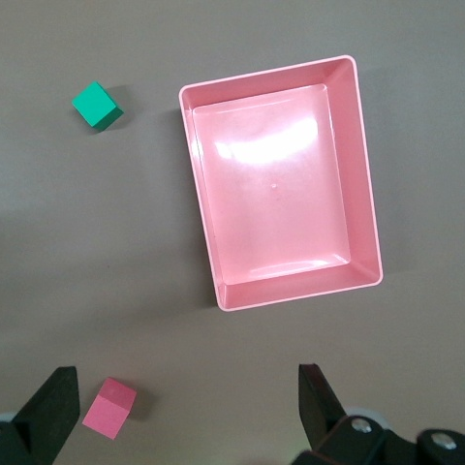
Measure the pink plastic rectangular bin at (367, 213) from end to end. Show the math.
True size ~ 32.2 cm
Endpoints: (265, 72), (307, 297)
Size in pixels = sqrt((307 - 265)**2 + (297 - 72)**2) = 229 px
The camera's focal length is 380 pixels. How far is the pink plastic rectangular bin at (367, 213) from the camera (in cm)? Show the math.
Distance = focal length * true size / size in pixels = 380 * 32.2 / 229 = 53.4 cm
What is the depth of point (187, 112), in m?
0.554
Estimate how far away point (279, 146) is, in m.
0.604
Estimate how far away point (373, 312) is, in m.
0.644
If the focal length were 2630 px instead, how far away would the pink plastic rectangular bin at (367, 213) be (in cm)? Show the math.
Distance = focal length * true size / size in pixels = 2630 * 32.2 / 229 = 369.8 cm
